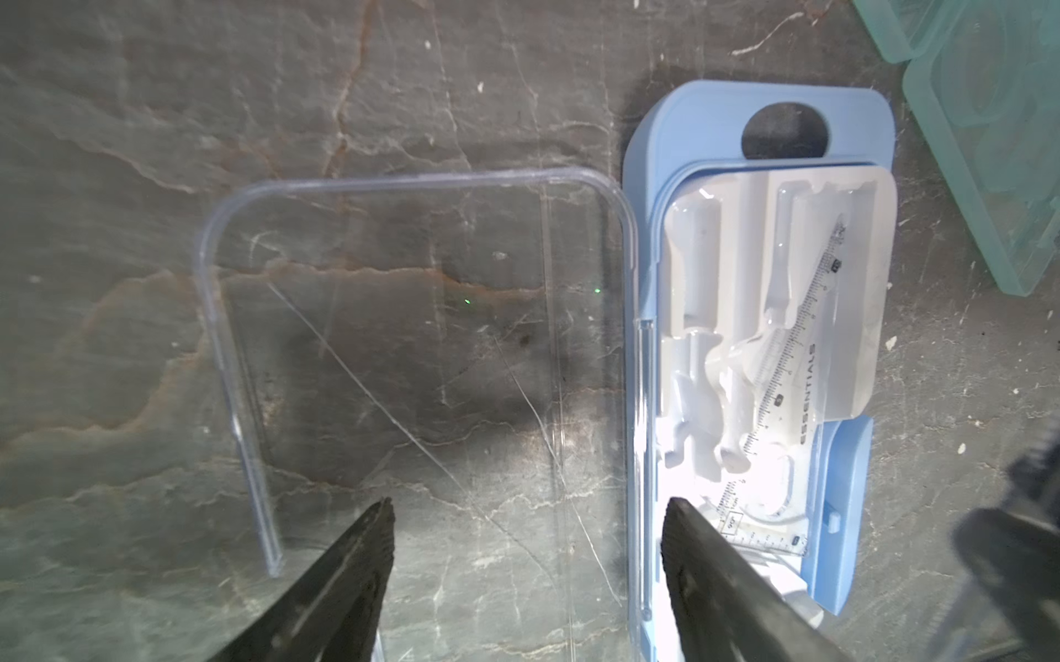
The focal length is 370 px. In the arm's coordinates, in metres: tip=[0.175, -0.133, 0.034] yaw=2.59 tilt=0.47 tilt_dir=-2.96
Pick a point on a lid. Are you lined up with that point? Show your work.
Lid: pixel (414, 307)
Where the gripper would land: (501, 477)
Error right in the image ≈ -0.024 m
Error up in the image ≈ 0.052 m
Image right, in the arm's axes = (cos(yaw), sin(yaw)) = (cos(2.59), sin(2.59)) = (-0.852, 0.524)
Image up, in the arm's axes = (-sin(yaw), cos(yaw)) = (-0.524, -0.852)
Move = error right * image right + error up * image up = -0.024 * (-0.852, 0.524) + 0.052 * (-0.524, -0.852) = (-0.007, -0.057) m
Target = tip + move = (0.175, -0.133) + (-0.007, -0.057) = (0.168, -0.190) m
Distance to move = sqrt((-0.007)^2 + (-0.057)^2) = 0.057 m
Lined up (within 0.02 m)? 0.057 >= 0.02, so no
